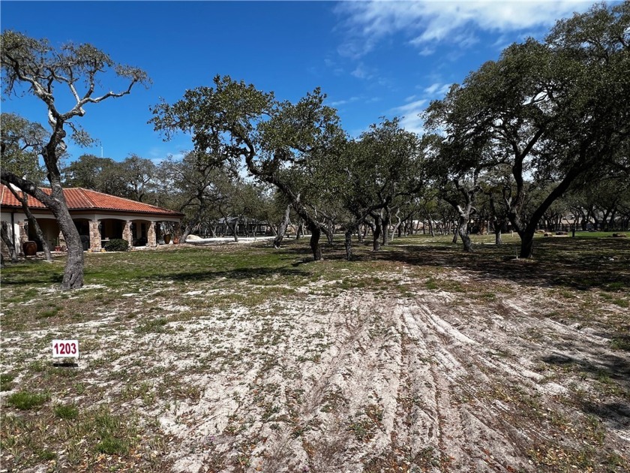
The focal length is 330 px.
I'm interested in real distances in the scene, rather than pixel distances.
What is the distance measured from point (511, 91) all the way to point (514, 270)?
6920mm

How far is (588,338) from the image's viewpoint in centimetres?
515

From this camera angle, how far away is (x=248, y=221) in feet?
204

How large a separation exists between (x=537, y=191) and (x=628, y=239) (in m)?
13.1

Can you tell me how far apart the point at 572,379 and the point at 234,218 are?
167ft

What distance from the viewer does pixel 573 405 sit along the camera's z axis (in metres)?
3.37

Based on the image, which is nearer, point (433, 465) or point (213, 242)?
point (433, 465)

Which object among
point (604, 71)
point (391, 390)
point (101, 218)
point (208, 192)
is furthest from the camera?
point (208, 192)

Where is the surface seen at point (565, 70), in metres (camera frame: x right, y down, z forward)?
(8.62, -5.71, 11.21)

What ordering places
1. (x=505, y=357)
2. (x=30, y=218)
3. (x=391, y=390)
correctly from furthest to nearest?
(x=30, y=218), (x=505, y=357), (x=391, y=390)

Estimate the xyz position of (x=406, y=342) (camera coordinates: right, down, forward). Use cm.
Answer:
(146, 169, 519)

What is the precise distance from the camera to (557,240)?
1121 inches

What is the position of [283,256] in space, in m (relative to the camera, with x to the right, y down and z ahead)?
(-1.91, 1.19, 19.55)

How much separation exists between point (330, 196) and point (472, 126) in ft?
24.3

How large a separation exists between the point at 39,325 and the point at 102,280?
5.12 meters

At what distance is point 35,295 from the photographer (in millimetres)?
8398

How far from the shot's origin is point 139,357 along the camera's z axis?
4621mm

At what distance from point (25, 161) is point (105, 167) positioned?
27.3 meters

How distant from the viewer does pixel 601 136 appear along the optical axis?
10750 millimetres

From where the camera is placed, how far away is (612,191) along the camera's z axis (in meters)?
28.6

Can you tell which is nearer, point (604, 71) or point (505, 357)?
point (505, 357)

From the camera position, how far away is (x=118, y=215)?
83.8 ft

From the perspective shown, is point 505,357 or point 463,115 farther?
point 463,115
